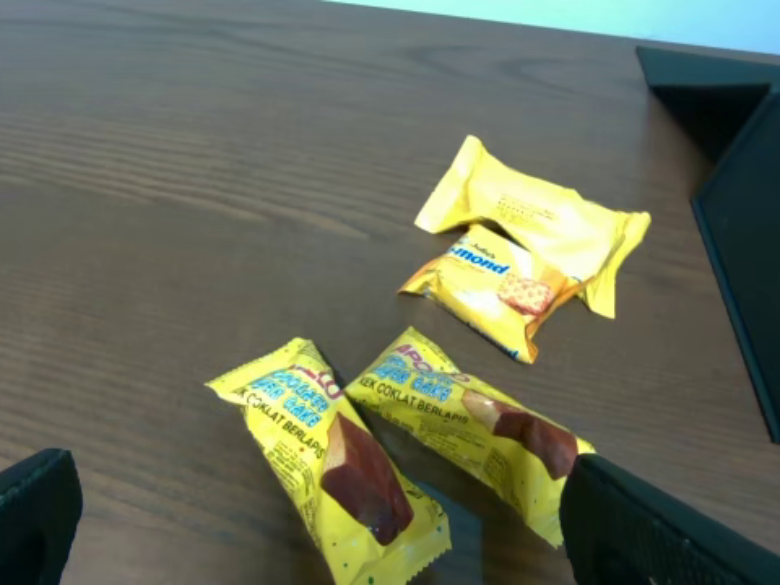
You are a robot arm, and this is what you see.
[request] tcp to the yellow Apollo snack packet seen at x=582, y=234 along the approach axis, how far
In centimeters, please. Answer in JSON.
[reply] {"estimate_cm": 19.4}
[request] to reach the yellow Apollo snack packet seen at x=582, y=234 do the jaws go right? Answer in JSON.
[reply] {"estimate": true}
